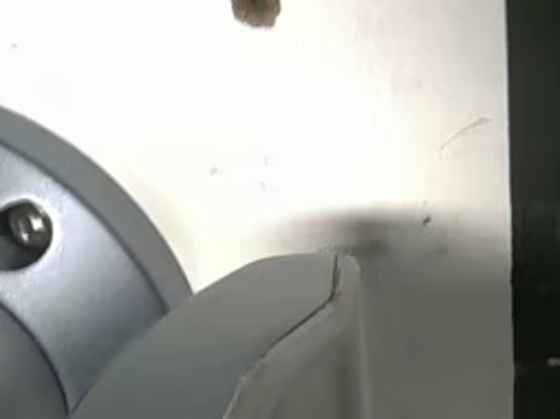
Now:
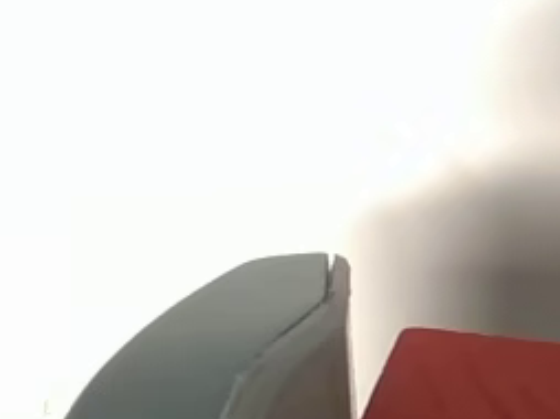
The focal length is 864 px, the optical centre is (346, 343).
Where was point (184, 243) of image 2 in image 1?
out of view
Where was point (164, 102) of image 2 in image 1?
out of view
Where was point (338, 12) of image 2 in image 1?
out of view
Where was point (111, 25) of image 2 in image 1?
out of view
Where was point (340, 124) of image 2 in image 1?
out of view
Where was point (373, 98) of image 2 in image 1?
out of view
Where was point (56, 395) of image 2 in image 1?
out of view
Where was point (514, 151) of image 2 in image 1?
out of view
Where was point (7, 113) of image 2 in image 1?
out of view
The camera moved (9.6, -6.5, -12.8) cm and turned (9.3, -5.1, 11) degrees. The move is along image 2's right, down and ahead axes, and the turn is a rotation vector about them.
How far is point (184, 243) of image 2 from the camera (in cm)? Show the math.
Same point in image 1: out of view, so can't triangulate
Estimated depth ≈ 23.2 cm
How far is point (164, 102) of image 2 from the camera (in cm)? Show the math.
Same point in image 1: out of view, so can't triangulate
Estimated depth ≈ 21.5 cm
